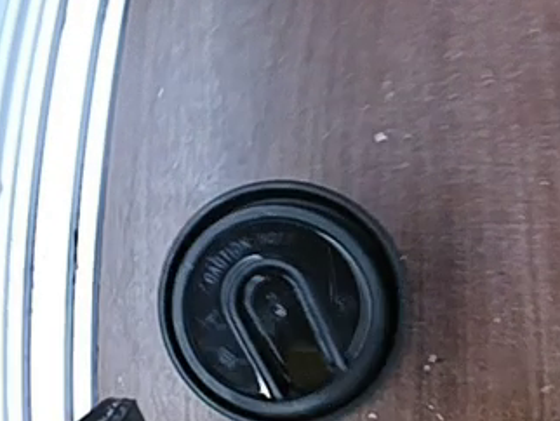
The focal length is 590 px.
The distance from the camera to point (426, 293) comes out to 0.301 m.
Along the camera's viewing axis, point (519, 326) is 0.293 m out.
The camera is separated from point (426, 275) by 0.302 m.
The estimated depth of point (444, 79) from the camera is 0.309 m.
Between point (378, 66) and point (251, 272), the greater distance from the camera belongs to point (378, 66).
In this image, the depth of point (240, 25) is roughly 0.327 m.
The distance separating point (378, 66) and point (519, 326) is roughly 0.161 m.
